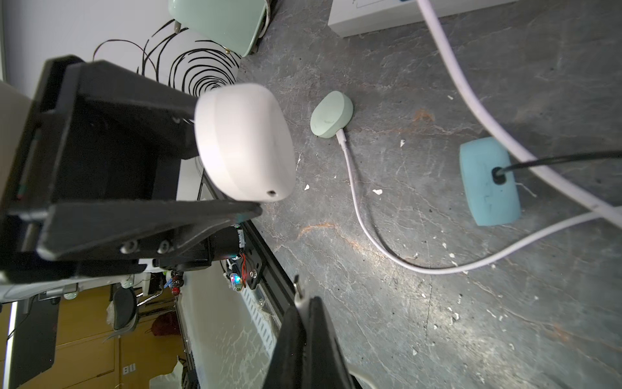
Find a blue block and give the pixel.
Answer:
(489,181)

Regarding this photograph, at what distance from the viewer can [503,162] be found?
0.161 meters

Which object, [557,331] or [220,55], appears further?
[220,55]

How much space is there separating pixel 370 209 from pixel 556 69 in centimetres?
18.8

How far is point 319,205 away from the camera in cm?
32.0

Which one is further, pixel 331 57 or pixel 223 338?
pixel 223 338

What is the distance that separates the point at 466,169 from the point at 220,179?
18.9 cm

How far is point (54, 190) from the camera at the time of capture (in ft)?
0.260

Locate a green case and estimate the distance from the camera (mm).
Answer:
(331, 114), 286 mm

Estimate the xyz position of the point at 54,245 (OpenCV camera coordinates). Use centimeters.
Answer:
(-8.4, 1.6, 7.2)

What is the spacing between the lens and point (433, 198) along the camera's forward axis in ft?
0.720

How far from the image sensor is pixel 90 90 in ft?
0.297

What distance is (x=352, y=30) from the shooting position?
0.296 m

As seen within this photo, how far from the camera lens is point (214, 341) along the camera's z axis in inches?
19.40

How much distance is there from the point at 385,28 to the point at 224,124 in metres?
0.292

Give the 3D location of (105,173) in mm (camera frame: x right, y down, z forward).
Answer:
(-91, -8, 98)

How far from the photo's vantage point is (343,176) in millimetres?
301

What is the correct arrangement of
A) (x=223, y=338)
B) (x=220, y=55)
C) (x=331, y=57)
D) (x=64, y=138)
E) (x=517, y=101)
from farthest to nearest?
(x=220, y=55) → (x=223, y=338) → (x=331, y=57) → (x=517, y=101) → (x=64, y=138)

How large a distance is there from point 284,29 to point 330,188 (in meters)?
0.341
